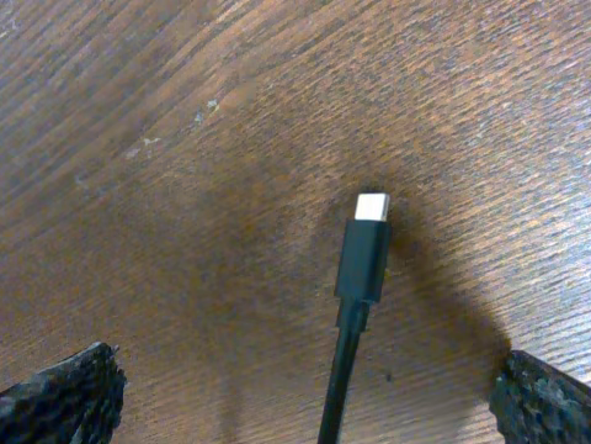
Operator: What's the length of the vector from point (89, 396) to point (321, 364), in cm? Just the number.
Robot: 5.8
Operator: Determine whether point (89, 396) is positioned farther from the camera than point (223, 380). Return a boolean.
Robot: False
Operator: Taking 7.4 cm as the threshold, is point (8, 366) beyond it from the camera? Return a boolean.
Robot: True
